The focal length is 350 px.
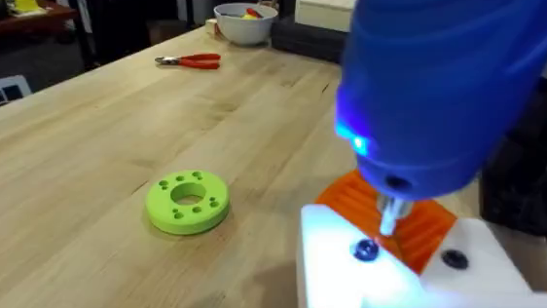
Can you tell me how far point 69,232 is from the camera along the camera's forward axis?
36.3 cm

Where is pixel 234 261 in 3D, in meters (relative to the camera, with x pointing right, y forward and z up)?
(-0.038, 0.342, -0.104)

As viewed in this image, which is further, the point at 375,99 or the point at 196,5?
the point at 196,5

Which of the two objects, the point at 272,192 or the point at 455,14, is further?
the point at 272,192

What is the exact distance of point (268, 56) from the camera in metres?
0.82

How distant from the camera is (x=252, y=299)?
1.014 feet

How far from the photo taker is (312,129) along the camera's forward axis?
0.56 metres

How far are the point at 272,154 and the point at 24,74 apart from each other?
2.95 meters

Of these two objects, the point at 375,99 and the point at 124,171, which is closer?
the point at 375,99

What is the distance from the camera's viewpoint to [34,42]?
3285mm

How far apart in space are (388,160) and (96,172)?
43.3 cm

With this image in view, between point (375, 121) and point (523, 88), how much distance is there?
40mm

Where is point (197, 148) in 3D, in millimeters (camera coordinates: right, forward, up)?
(-106, 499, 7)

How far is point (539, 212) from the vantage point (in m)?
0.39

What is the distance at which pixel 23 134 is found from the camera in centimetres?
50.5

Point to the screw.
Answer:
[366, 249]

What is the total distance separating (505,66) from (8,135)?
59.2cm

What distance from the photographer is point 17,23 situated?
126.5cm
